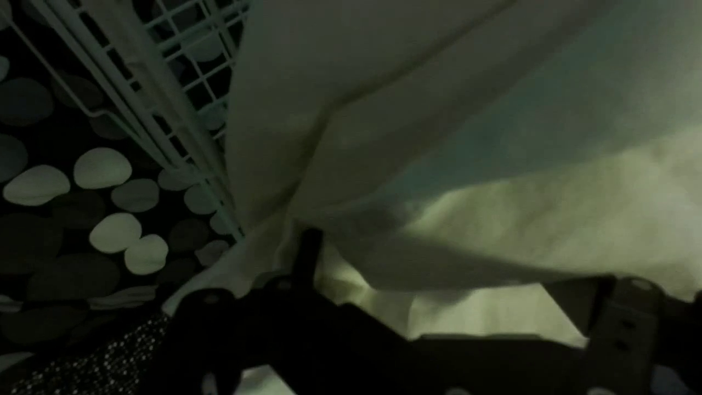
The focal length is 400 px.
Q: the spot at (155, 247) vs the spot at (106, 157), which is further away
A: The spot at (155, 247)
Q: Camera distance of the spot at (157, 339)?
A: 490 mm
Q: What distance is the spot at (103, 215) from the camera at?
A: 467 mm
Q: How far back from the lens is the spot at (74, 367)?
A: 463 mm
